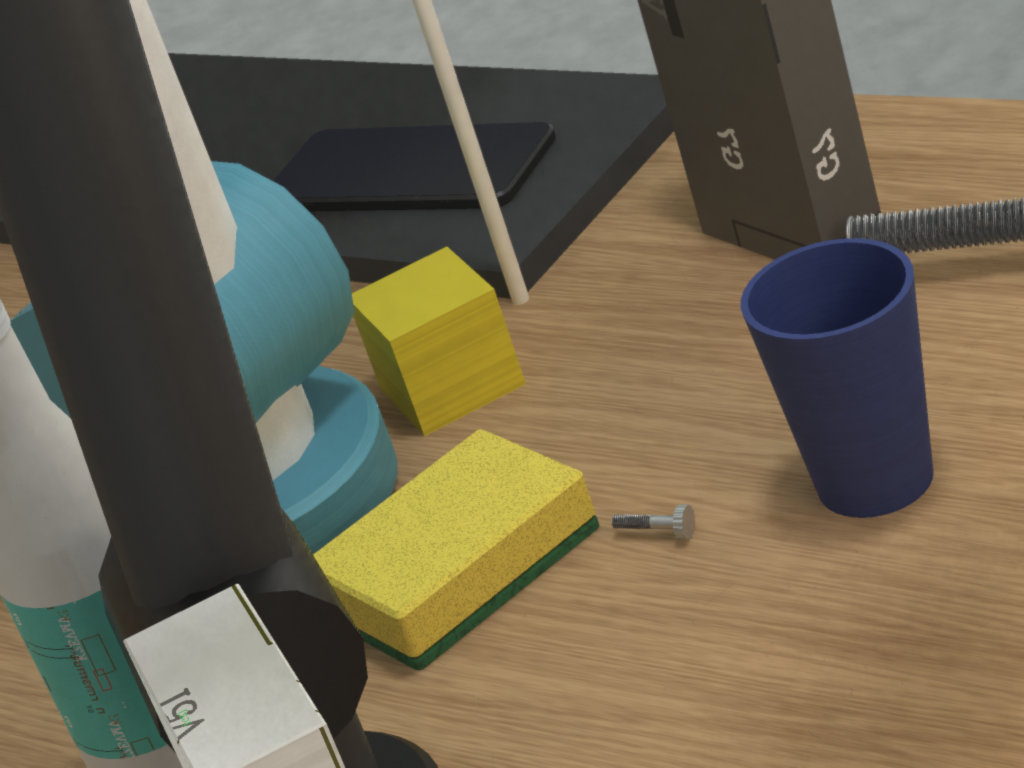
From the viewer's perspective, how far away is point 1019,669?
928 mm

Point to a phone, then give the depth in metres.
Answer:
(410, 166), 1.328 metres

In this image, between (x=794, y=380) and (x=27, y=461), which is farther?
(x=794, y=380)

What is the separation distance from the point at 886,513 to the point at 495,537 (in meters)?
0.156

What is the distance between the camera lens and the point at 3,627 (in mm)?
1131

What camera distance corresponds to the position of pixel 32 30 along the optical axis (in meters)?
0.725

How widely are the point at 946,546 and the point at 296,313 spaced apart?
287 millimetres

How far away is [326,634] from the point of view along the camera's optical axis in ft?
2.744

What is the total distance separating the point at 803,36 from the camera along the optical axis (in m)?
1.117

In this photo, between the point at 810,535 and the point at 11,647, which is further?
the point at 11,647

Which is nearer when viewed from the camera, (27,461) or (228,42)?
(27,461)

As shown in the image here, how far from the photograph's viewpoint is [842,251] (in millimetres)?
1017

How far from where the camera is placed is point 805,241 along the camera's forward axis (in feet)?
3.842

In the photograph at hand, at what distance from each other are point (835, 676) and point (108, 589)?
27.1 cm

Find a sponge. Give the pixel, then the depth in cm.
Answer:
(456, 545), 103.4 cm

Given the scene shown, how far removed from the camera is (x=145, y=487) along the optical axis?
80.6 centimetres

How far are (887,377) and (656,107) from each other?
1.229ft

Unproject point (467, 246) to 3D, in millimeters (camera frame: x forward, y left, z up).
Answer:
(1260, 22, 67)

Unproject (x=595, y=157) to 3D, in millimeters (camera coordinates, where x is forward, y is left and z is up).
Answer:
(1298, -42, 114)
